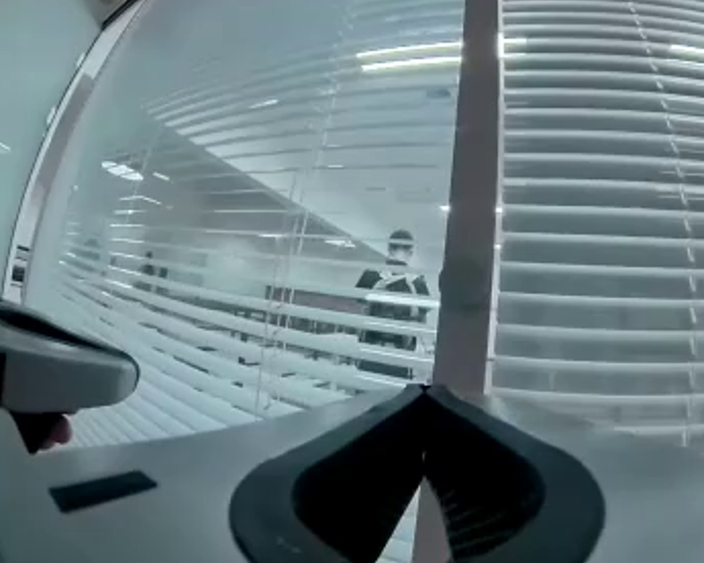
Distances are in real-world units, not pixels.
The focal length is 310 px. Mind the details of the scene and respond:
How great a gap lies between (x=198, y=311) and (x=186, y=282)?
4.0cm

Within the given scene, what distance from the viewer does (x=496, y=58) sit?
0.191 m

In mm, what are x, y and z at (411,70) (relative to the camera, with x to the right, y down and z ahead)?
(49, -200, 246)

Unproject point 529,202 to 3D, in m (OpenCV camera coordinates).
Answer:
(0.123, -0.053, 0.186)

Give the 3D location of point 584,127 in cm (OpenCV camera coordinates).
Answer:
(17.3, -11.4, 17.0)

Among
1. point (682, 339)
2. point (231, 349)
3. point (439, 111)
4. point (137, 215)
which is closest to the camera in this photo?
point (682, 339)

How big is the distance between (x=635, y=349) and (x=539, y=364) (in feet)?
0.216

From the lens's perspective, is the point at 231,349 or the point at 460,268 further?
the point at 231,349

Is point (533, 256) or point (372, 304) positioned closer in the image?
point (533, 256)

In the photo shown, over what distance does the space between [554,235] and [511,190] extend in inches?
1.76

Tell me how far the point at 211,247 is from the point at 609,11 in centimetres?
48.3

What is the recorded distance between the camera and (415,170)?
232 millimetres

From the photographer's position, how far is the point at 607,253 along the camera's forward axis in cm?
16.0

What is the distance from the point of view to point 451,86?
0.222 meters

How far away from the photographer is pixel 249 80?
0.354 m

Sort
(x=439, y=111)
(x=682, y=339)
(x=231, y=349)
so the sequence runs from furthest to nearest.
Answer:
(x=231, y=349)
(x=439, y=111)
(x=682, y=339)

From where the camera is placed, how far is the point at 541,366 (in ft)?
0.573

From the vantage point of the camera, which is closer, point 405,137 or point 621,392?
point 621,392

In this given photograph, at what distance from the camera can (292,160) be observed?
297mm

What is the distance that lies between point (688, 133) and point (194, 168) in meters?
0.522

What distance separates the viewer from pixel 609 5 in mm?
156

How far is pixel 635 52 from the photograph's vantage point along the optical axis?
14.7 centimetres

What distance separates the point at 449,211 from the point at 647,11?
30.2cm
